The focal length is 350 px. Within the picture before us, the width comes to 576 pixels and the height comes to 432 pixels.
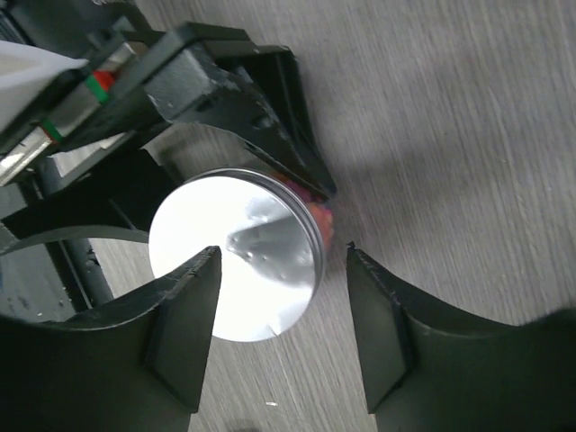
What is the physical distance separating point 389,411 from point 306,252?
0.071 m

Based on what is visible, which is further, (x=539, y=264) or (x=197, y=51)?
(x=539, y=264)

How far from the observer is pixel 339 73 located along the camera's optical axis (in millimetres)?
195

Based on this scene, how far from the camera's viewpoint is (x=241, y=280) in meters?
0.162

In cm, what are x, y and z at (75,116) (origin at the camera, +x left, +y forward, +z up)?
(6.6, 10.8, 3.1)

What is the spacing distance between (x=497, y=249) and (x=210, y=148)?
0.592 ft

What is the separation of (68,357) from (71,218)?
136mm

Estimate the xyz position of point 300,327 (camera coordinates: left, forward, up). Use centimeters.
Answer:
(-0.7, 23.9, -7.6)

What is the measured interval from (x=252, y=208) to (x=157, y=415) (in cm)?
8.7

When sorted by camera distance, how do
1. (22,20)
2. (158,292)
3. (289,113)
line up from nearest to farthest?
(158,292)
(22,20)
(289,113)

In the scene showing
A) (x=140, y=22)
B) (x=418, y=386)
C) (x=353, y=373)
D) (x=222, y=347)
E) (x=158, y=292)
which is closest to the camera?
(x=418, y=386)

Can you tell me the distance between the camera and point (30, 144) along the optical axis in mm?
119

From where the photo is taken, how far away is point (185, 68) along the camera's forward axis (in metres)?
0.093

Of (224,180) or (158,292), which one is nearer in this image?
(158,292)

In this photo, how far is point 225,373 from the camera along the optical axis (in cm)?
26.4

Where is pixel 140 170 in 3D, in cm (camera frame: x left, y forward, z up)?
(8.9, 21.0, 2.7)

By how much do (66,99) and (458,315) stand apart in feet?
0.406

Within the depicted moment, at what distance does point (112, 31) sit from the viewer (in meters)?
0.118

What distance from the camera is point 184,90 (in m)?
0.096

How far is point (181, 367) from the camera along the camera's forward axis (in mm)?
96

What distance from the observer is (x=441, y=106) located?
18.7 centimetres

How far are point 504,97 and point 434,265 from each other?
0.320ft

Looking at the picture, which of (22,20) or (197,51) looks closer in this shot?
(197,51)
